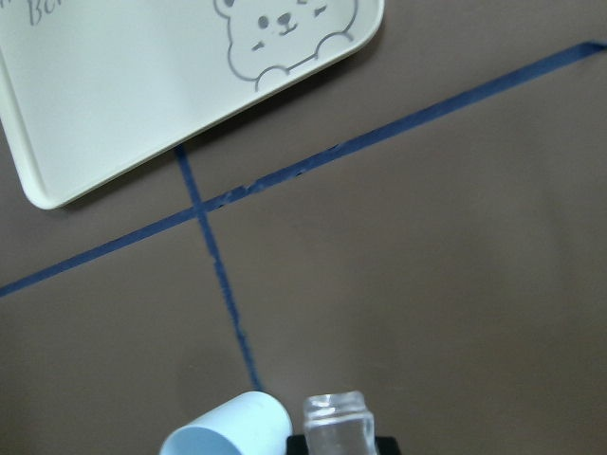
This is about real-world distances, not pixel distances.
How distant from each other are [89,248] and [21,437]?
0.767 feet

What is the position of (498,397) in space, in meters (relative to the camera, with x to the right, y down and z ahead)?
(0.134, 0.119, 0.303)

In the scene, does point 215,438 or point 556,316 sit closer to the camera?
point 556,316

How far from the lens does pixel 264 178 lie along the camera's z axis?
0.357 meters

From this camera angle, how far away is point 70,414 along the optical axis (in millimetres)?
444

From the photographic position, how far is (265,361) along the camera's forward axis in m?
0.365

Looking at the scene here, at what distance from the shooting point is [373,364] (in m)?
0.333

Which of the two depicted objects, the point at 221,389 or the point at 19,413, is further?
the point at 19,413

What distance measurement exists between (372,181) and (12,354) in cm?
42.7

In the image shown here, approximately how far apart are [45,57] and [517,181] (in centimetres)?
44.3

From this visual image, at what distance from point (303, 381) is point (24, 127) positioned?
374mm

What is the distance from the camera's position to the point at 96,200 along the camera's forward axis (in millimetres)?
419

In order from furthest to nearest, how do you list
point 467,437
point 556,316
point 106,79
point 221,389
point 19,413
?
1. point 19,413
2. point 106,79
3. point 221,389
4. point 467,437
5. point 556,316

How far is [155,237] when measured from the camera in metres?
0.397

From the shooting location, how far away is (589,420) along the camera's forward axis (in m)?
0.285

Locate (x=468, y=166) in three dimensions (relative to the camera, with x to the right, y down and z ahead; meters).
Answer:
(0.113, -0.041, 0.303)

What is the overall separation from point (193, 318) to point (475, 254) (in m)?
0.240

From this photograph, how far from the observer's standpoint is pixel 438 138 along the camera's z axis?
30.9 cm

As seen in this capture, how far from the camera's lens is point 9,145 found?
1.496 ft

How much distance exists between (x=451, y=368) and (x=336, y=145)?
0.602 feet

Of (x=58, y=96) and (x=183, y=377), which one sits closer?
(x=183, y=377)

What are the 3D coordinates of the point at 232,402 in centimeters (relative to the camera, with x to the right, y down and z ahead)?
(-5.6, 13.8, 34.3)

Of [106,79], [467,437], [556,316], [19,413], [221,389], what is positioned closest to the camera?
[556,316]
